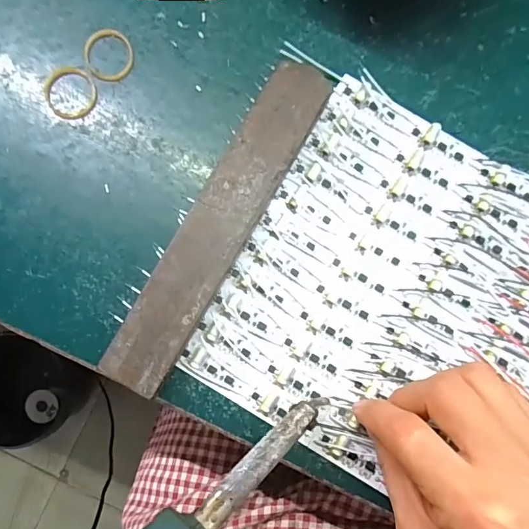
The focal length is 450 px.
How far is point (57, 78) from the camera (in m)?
0.26
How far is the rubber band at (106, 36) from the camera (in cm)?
25.9
